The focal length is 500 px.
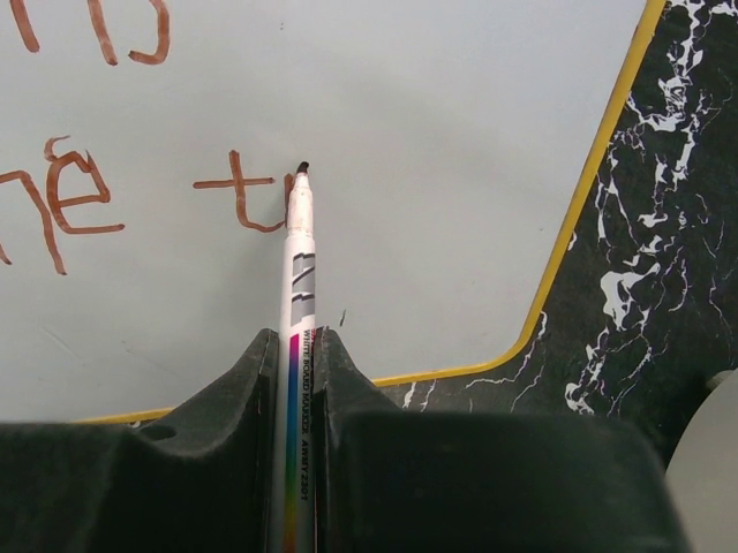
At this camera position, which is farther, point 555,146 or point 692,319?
point 692,319

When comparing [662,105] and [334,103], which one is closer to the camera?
[334,103]

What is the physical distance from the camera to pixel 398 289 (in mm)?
229

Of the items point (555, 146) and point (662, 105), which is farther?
point (662, 105)

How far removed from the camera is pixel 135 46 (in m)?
0.139

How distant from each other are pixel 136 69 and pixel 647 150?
0.358 m

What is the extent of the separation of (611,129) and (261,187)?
0.135m

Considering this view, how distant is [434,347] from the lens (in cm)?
26.3

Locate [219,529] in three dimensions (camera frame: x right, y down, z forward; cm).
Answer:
(-1.7, 2.9, 5.6)

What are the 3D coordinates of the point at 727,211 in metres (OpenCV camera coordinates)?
(0.257, -0.047, 0.383)

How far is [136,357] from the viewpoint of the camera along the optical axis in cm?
21.9

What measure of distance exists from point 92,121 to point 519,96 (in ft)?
0.470

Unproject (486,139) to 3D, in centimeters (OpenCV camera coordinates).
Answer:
(4.2, -5.0, 18.9)

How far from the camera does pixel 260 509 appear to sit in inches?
3.44

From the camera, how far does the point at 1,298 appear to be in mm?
181

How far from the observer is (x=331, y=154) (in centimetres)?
17.7

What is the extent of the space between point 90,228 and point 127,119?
4.6 centimetres

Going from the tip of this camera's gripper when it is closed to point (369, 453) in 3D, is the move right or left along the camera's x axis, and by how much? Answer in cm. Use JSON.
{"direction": "right", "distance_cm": 2.2}

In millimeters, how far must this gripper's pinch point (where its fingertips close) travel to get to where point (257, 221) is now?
61

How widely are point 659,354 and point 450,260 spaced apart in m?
0.207

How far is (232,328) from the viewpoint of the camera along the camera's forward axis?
0.726 ft

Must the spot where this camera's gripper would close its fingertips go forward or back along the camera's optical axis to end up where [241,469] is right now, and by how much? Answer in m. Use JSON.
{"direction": "back", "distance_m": 0.079}

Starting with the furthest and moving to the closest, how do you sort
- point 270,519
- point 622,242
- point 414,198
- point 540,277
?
1. point 622,242
2. point 540,277
3. point 414,198
4. point 270,519

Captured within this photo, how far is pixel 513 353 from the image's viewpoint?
281 millimetres

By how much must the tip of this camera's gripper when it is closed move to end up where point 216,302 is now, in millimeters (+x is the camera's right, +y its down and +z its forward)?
(-44, -8, 61)

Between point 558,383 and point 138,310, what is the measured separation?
256mm

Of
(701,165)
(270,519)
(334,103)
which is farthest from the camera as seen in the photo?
(701,165)
